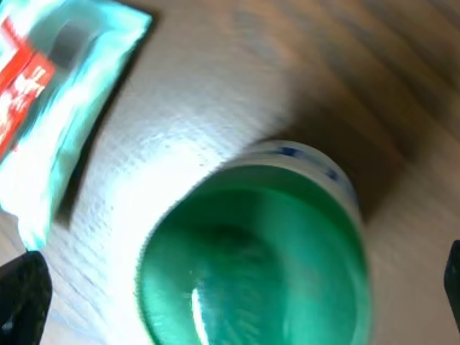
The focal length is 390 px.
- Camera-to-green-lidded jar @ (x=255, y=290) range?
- 3.7 inches
